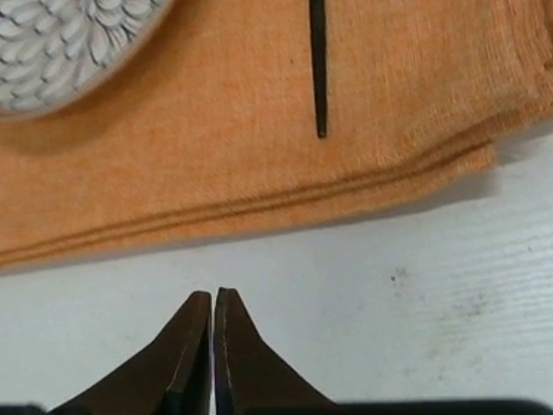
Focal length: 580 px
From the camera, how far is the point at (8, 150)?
Looks like 0.357 m.
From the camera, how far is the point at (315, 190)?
Looks like 0.252 m.
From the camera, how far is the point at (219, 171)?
Looks like 0.268 m.
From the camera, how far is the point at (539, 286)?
Looks like 0.218 m.
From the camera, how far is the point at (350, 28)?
Looks like 0.274 m.
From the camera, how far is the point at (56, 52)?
Looks like 0.356 m.
